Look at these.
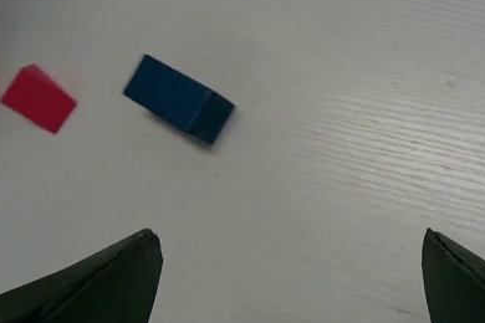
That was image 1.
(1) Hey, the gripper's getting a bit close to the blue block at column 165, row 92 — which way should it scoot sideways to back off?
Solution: Right.
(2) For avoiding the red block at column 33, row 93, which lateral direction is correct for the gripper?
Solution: Right.
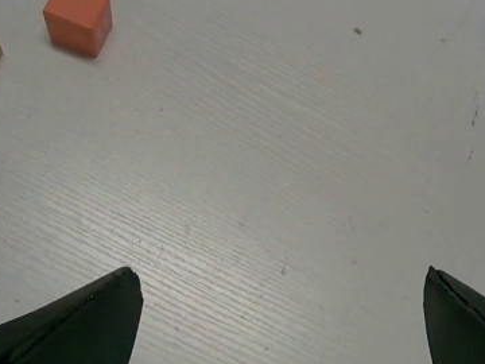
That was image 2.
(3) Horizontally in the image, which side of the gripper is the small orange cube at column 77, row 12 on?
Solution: Left.
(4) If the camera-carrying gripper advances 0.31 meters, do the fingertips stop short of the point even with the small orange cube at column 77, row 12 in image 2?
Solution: No.
